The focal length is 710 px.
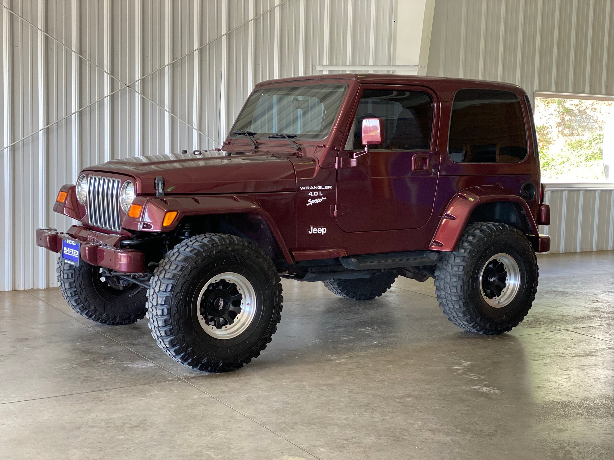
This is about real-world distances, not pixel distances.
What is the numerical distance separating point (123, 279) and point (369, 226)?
1934mm

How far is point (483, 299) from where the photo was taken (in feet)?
18.4

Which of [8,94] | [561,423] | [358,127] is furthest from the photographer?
[8,94]

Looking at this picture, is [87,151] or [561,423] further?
[87,151]

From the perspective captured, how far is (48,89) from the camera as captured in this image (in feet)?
23.4

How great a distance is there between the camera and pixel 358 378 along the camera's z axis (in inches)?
179

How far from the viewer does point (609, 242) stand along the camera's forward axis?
36.8 ft

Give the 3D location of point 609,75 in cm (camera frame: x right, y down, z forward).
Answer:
(467, -238, 1093)

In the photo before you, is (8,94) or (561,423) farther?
(8,94)

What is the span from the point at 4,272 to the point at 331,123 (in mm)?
4042

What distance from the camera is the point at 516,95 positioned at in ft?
19.4

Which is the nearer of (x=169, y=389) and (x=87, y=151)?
(x=169, y=389)

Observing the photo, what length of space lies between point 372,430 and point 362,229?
183cm

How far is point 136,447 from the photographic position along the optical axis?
3.40 meters

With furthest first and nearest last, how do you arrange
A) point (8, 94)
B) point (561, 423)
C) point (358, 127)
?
point (8, 94), point (358, 127), point (561, 423)

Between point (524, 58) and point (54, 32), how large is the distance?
6.54 metres

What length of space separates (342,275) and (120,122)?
3.43 m

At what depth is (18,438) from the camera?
3479 millimetres

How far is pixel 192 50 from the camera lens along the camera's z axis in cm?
784

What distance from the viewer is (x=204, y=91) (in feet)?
26.3

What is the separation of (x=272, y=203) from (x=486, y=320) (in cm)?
206

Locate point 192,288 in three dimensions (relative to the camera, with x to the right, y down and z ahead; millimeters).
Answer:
(-716, 366, 4422)

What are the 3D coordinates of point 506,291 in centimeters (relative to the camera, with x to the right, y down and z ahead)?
(164, 50, 582)
